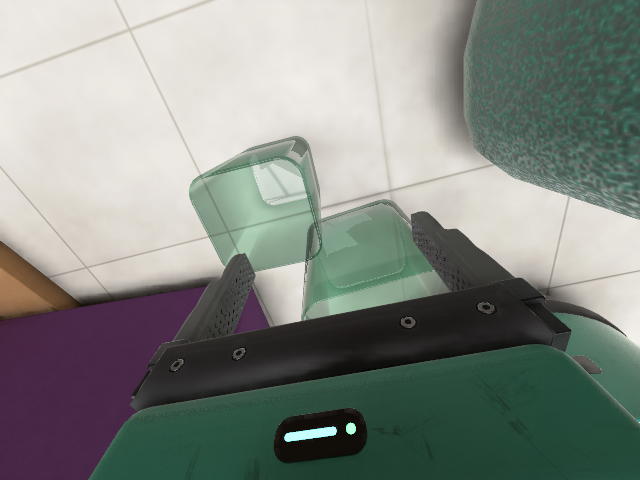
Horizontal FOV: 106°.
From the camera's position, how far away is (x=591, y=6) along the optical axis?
0.135 metres

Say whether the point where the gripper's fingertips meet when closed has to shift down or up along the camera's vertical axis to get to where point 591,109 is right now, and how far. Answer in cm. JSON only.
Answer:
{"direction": "up", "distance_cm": 8.4}

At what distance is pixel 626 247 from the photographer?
444 millimetres

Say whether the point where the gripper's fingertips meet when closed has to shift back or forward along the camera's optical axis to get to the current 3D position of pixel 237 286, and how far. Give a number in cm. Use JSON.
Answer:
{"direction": "back", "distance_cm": 2.1}

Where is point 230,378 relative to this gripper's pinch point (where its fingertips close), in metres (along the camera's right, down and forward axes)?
(-0.030, 0.034, -0.098)

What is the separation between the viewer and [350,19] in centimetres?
29.0

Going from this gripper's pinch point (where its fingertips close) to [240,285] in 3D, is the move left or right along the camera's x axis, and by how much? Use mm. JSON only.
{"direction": "left", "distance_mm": 54}

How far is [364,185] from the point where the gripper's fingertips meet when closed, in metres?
0.246

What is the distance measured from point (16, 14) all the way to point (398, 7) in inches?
17.54

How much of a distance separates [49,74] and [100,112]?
63 mm

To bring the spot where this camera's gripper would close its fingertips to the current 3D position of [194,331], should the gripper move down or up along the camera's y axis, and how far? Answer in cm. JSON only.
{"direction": "down", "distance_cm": 3.6}

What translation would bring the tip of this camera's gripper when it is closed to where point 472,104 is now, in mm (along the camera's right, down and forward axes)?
(158, -150, 97)

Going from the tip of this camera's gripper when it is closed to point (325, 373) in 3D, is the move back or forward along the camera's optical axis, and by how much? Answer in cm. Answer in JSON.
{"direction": "back", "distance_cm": 10.3}

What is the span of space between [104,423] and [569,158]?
0.500 metres

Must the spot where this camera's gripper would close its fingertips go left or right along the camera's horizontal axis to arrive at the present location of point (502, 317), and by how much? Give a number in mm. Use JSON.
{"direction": "right", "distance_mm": 41}

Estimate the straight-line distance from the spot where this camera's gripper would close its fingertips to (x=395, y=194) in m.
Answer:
0.266

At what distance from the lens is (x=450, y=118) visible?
0.341 metres

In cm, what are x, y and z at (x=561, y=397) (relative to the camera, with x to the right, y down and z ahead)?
(4.4, 2.9, 4.4)

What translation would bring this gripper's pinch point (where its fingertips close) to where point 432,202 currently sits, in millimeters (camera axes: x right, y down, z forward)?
(178, -66, 234)

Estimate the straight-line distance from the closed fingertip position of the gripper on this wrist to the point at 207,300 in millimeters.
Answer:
79
